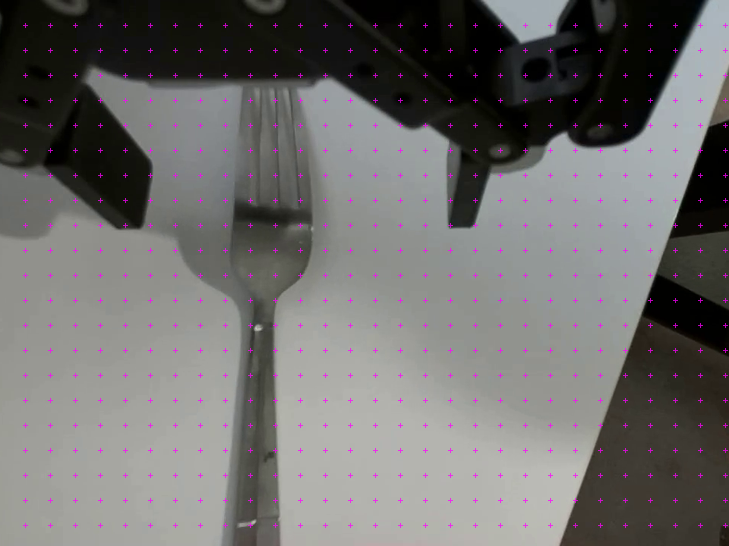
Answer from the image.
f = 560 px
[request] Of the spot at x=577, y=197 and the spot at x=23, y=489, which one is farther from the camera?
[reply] the spot at x=577, y=197
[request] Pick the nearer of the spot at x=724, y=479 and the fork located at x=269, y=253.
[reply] the fork located at x=269, y=253
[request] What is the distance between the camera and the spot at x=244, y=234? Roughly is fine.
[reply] ~190 mm
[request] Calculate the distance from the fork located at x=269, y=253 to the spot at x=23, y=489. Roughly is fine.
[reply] ~101 mm
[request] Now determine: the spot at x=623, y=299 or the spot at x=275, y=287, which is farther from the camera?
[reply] the spot at x=623, y=299
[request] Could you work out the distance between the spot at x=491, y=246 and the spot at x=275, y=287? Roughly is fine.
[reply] ~85 mm
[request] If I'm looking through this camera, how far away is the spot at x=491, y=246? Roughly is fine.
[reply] ~216 mm
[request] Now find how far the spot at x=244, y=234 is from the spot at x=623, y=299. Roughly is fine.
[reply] ~156 mm
